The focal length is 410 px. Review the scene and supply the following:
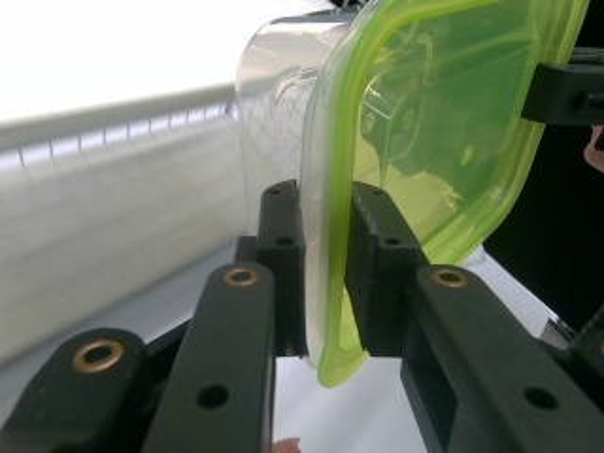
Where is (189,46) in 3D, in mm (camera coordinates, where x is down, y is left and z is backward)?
(-243, 152, -548)

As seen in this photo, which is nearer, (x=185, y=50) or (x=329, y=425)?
(x=329, y=425)

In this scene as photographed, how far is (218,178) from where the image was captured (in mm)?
441

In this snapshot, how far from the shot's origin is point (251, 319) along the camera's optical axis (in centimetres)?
6.4

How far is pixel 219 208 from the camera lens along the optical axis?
16.47 inches

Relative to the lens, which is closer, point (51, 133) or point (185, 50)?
point (51, 133)

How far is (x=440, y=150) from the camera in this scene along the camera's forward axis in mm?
197

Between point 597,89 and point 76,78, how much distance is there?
46.5cm

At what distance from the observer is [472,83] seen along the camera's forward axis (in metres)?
0.181

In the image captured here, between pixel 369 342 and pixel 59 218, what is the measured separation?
0.333 m

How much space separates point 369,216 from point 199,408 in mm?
59

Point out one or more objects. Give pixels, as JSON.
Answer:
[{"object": "clear tub", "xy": [282, 104]}]

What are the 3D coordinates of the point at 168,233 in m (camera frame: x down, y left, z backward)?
(0.006, 0.123, -0.376)

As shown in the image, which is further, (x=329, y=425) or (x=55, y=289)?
(x=329, y=425)

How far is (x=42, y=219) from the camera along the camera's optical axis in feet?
1.090

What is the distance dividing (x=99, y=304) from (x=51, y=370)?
28.8cm

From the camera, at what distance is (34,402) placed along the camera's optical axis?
51 millimetres

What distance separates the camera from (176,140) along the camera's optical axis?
451mm
